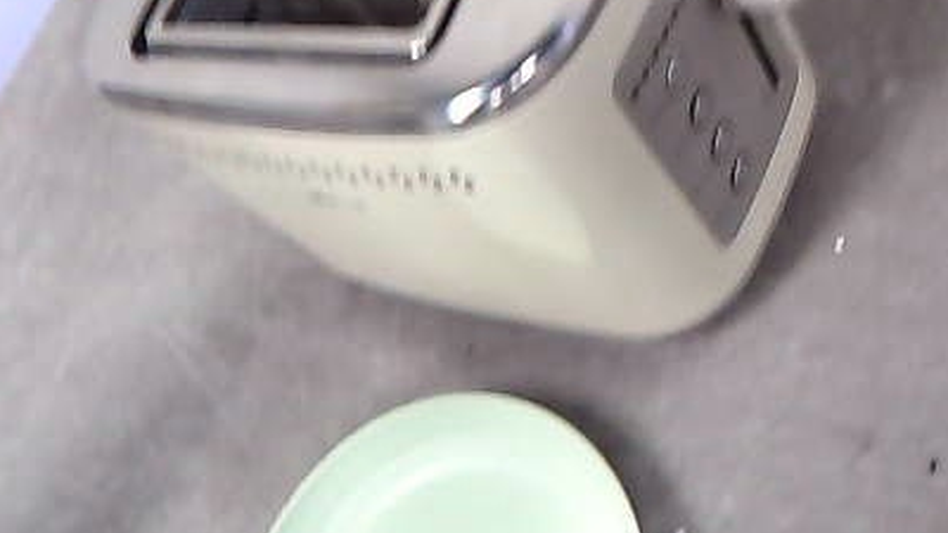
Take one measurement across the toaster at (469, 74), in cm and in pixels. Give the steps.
Physical span ≈ 28.7 cm
Edge pixels: (91, 74), (811, 74)
Span in pixels = 811 - 91 = 720 px
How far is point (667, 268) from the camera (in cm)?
39.4
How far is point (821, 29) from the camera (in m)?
0.480
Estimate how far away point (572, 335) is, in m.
0.487
